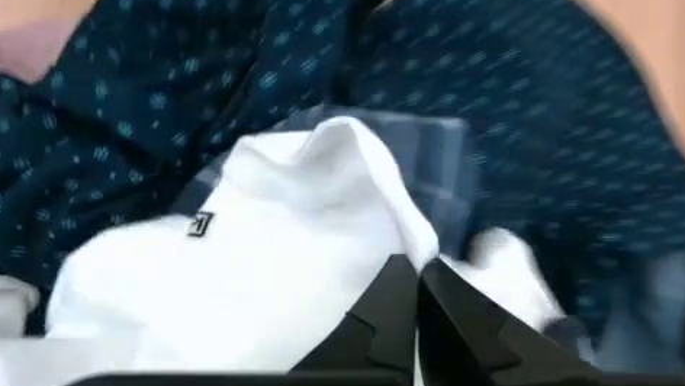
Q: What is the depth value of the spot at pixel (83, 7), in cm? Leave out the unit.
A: 23.4
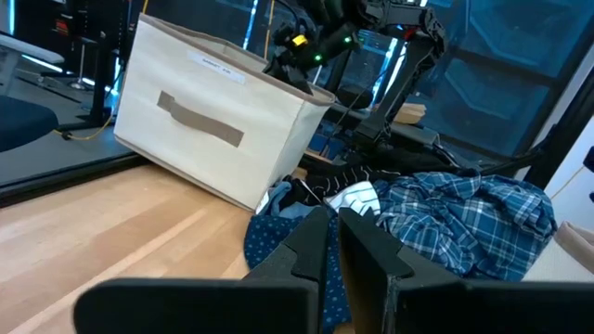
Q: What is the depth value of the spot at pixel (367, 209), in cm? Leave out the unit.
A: 47.7
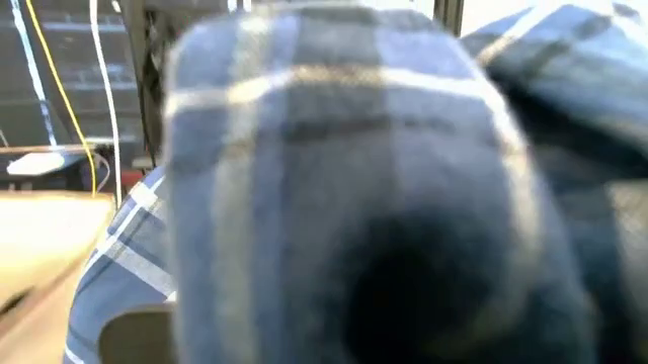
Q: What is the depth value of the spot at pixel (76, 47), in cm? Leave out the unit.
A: 248.7
